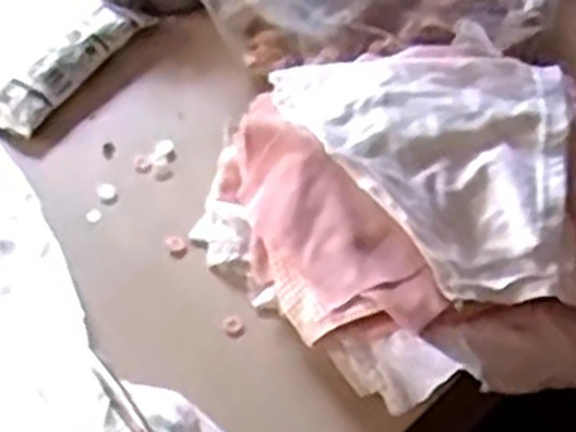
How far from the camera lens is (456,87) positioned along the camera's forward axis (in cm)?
63.3

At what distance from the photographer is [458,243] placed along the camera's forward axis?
58.5 cm

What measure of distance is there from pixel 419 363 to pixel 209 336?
13.4 cm

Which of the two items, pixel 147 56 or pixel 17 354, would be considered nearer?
pixel 17 354

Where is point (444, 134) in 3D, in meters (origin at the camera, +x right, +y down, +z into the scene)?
(0.095, -0.050, 0.609)

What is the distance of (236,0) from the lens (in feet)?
2.307

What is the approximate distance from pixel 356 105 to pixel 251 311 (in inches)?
5.60

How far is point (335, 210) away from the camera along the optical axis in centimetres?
59.6

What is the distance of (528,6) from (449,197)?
0.714ft

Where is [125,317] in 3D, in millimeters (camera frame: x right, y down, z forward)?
(-98, 62, 626)

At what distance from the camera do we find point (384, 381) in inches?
22.12

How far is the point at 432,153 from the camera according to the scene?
0.606 meters

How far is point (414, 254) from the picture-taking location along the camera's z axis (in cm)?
57.7

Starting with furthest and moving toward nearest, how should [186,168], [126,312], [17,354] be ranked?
[186,168]
[126,312]
[17,354]

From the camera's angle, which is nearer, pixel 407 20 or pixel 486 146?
pixel 486 146

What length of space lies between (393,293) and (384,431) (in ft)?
0.254

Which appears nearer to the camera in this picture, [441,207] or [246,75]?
[441,207]

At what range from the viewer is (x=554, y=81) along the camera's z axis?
0.647 m

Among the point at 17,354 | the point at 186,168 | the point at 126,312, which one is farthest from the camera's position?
the point at 186,168

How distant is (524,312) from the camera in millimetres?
580

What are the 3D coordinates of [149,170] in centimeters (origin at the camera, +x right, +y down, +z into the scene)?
(-9.1, -3.0, 69.2)

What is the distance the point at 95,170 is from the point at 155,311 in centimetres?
12.1

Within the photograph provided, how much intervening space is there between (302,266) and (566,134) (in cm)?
18.4
